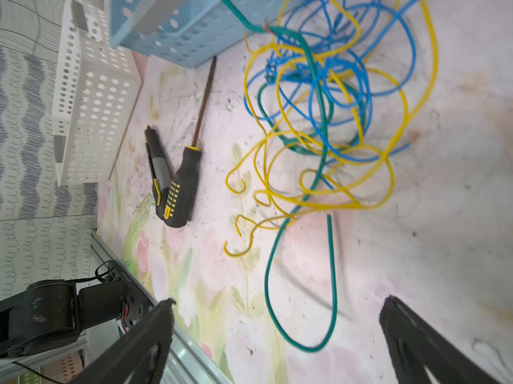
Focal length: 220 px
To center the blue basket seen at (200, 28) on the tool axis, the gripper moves 68 mm left and 120 mm up.
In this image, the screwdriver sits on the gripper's left.
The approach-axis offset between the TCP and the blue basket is 164 mm.
